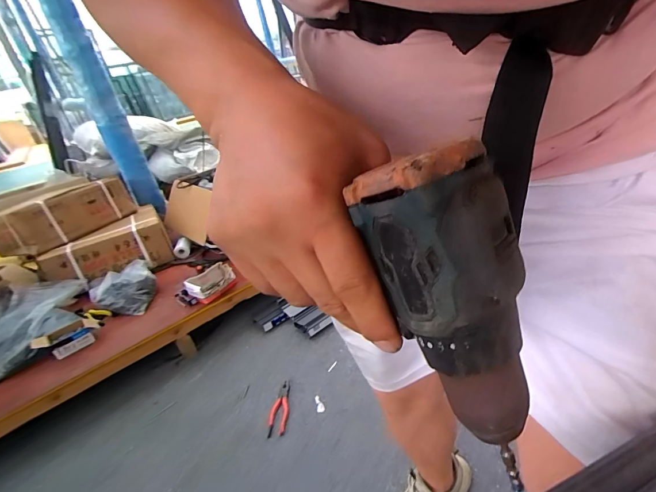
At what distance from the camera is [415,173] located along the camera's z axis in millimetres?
128

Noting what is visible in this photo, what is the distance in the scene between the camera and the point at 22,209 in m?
1.673

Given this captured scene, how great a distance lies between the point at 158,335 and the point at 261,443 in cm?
54.0

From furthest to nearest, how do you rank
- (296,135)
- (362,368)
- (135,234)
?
(135,234), (362,368), (296,135)

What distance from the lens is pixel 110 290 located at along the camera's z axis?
1451mm

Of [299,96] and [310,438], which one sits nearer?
[299,96]

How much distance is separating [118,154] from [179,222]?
0.529 meters

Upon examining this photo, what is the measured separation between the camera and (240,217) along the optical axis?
179 millimetres

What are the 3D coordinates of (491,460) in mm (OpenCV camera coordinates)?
(395, 516, 856)

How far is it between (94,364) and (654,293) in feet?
4.743

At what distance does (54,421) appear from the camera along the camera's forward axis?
116.1 centimetres

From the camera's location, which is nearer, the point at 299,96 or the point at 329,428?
the point at 299,96

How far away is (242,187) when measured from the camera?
178 millimetres

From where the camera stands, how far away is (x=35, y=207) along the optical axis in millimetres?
1676

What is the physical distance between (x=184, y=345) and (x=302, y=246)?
4.542 ft

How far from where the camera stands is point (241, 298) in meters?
1.498

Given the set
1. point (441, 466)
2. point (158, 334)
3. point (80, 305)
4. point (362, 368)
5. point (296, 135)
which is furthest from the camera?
point (80, 305)

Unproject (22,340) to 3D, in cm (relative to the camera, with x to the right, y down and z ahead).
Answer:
(-95.3, 29.9, 129.3)

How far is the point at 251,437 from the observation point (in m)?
1.058

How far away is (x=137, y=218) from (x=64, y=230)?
274mm

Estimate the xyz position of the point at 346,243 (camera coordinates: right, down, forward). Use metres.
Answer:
(0.009, -0.001, 0.162)

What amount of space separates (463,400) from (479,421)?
0.036 ft

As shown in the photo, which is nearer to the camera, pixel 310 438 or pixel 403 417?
pixel 403 417
